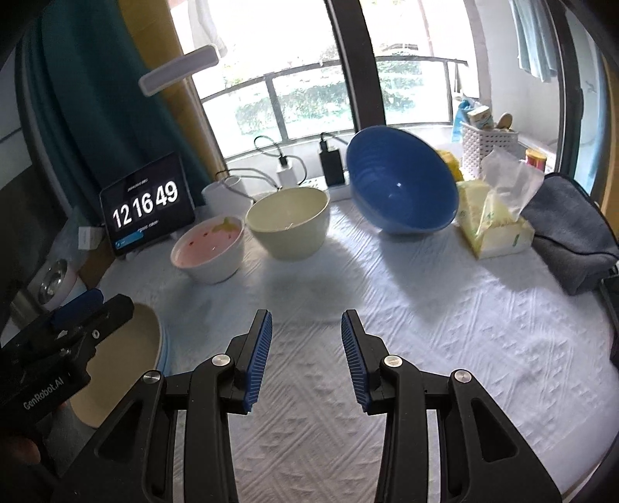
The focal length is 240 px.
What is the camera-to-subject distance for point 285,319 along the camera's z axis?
25.6cm

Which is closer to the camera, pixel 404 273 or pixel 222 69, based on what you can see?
pixel 404 273

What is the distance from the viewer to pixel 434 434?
12.5 centimetres

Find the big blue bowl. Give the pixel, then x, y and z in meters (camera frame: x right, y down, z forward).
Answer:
[400,190], at (0.145, -0.096, 0.336)

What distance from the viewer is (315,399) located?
178mm

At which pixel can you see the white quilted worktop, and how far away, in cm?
(426, 310), 21.7 cm

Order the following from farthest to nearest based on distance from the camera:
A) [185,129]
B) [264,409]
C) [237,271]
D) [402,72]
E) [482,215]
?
[402,72] > [185,129] > [237,271] > [482,215] > [264,409]

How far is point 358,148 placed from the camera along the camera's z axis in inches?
11.40

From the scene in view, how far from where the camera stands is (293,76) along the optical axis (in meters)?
1.49

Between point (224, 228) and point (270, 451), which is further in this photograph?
point (224, 228)

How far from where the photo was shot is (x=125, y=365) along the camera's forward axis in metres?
0.23

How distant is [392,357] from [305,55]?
2015mm

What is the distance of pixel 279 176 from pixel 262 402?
34.5 centimetres

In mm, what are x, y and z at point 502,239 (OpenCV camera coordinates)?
(235, -16, 214)

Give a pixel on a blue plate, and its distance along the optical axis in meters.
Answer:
(165, 350), 0.214 meters

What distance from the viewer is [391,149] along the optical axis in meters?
0.31

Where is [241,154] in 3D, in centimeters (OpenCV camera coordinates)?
(-55.8, -85.2, 189.8)

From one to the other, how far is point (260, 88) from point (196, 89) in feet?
5.04

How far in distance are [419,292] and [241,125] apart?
2014 millimetres

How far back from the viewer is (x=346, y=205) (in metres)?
0.41
